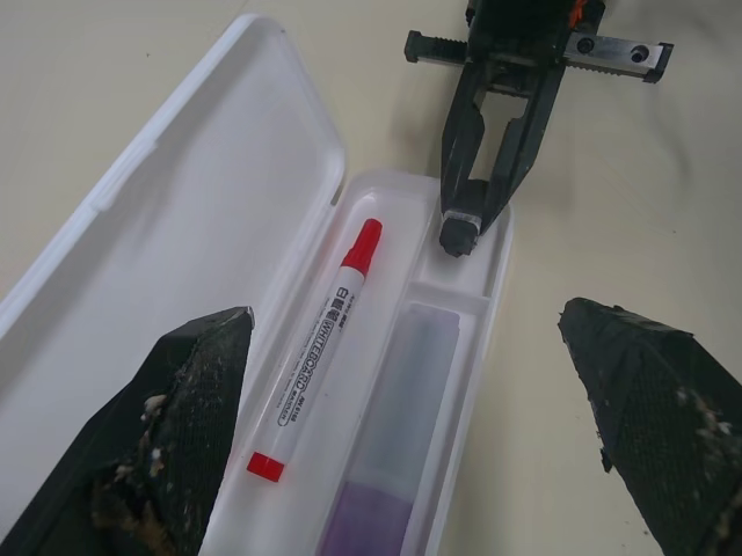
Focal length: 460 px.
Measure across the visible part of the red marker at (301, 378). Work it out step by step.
Actual span ≈ 13.7 cm
Edges: (261, 475), (370, 219)
Span in the image = √((370 - 261)² + (475 - 219)²) = 278 px
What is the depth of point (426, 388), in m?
0.205
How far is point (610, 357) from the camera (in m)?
0.084
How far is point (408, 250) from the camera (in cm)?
24.3
